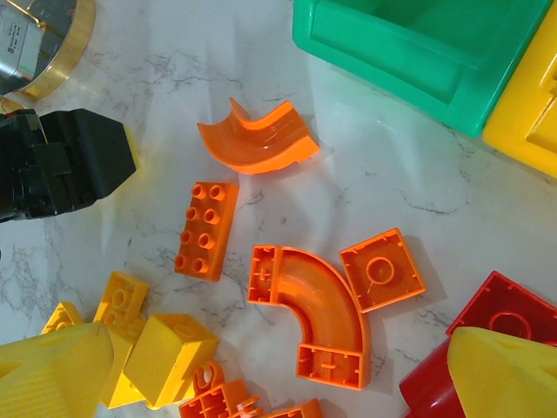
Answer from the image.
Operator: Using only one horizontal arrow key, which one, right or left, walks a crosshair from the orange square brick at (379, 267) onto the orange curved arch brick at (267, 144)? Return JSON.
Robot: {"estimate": "left"}
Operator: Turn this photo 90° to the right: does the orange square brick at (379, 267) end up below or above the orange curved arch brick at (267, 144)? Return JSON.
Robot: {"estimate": "below"}
